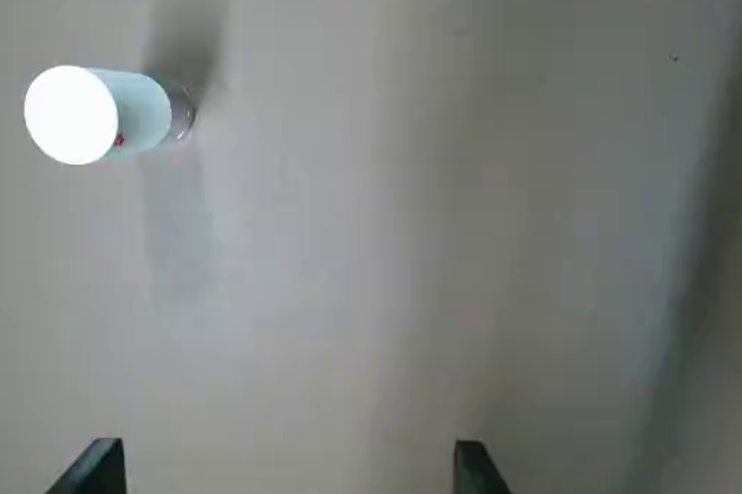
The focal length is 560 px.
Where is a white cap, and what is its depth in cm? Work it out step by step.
Position in the image: (71, 113)
Opposite edges: (71, 67), (71, 163)
Span in pixels = 163 − 67 = 96 px
True span ≈ 5.8 cm
Depth = focal length × true span / span in pixels = 560 × 5.8 / 96 = 33.8 cm
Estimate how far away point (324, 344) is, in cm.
57.4
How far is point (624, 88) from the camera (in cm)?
49.3
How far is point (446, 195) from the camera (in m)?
0.526
